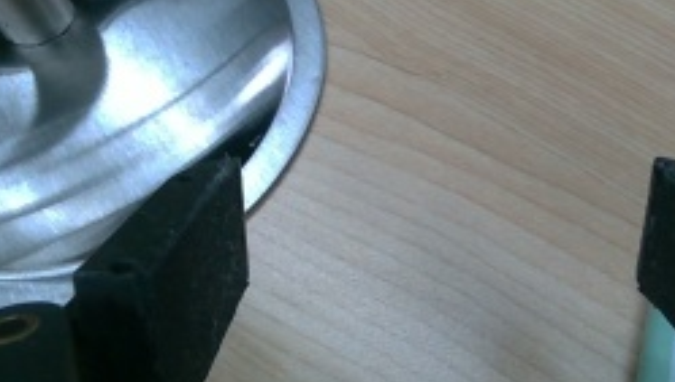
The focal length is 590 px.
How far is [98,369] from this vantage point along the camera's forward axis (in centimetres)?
7.0

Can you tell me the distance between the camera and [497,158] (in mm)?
160

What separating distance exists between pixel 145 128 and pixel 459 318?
0.10 metres

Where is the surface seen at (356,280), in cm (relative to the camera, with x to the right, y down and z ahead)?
(0.5, 2.2, 14.9)

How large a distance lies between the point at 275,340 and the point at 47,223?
6.6 cm

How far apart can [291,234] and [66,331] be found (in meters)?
0.09

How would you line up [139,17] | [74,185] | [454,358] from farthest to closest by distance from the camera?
1. [139,17]
2. [74,185]
3. [454,358]

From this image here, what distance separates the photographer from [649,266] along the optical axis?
9.3 centimetres

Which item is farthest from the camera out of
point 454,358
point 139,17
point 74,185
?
point 139,17

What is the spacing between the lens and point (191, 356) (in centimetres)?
8.0

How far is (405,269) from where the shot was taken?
0.490 ft

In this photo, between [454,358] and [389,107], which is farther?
[389,107]

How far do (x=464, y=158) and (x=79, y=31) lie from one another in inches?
4.52

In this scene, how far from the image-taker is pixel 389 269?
149mm

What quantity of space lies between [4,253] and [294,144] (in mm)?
76

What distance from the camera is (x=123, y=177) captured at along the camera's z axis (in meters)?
0.16

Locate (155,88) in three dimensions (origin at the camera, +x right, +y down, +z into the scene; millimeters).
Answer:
(-51, -30, 173)

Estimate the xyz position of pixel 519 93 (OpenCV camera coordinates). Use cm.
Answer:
(5.4, -2.9, 16.8)

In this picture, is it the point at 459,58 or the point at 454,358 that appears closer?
the point at 454,358

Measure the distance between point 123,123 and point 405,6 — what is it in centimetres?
9.1

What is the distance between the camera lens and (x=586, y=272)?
146 mm

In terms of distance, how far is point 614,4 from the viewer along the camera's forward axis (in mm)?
180
